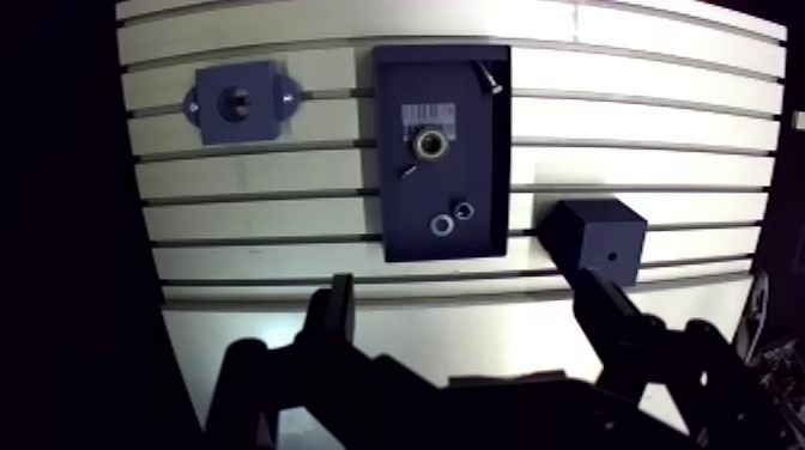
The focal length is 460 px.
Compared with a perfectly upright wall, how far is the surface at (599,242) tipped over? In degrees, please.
Around 89°.

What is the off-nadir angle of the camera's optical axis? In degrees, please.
Around 22°.

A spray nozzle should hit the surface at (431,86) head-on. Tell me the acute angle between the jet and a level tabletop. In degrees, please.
Around 89°.

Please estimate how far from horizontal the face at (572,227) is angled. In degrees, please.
Around 86°.

